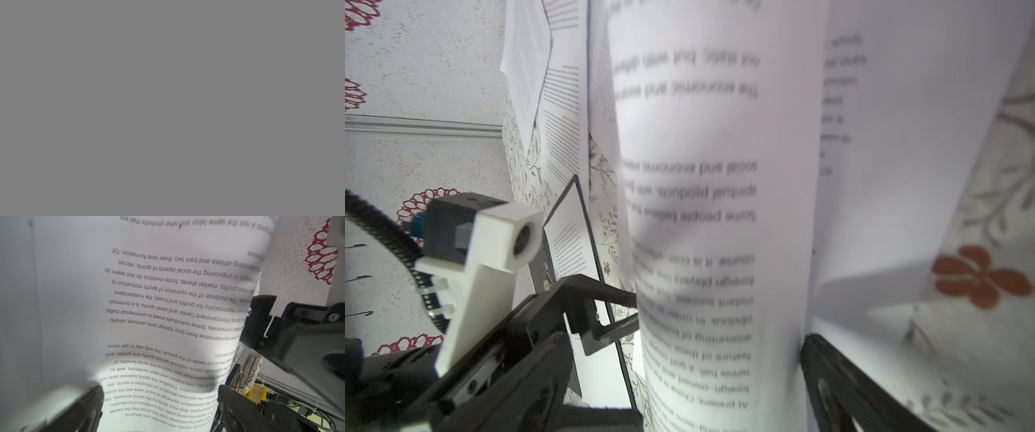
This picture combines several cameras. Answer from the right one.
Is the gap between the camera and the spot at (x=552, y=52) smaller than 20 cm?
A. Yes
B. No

B

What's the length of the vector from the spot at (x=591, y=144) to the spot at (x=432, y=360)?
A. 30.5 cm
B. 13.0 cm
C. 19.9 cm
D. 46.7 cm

C

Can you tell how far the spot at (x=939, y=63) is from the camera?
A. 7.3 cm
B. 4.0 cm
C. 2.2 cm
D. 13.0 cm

A

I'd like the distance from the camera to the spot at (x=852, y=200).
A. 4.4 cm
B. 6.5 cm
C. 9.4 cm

C

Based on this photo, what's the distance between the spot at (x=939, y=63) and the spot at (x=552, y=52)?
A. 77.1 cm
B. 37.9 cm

B

